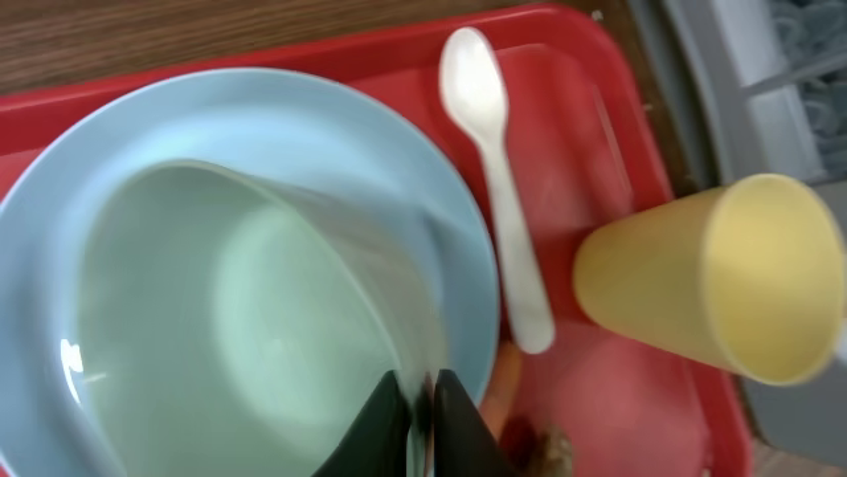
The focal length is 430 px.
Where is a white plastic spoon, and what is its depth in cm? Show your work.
Pixel: (474, 98)
Opposite edges: (454, 32), (550, 345)
Apparent span = sqrt((550 - 454)**2 + (345 - 32)**2) = 327 px
Physical span ~ 15.6 cm
Depth = focal length * physical span / apparent span = 430 * 15.6 / 327 = 20.5 cm
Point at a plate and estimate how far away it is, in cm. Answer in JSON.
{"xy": [274, 123], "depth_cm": 17.6}
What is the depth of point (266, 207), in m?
0.125
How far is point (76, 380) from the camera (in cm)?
15.3
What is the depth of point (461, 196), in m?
0.187
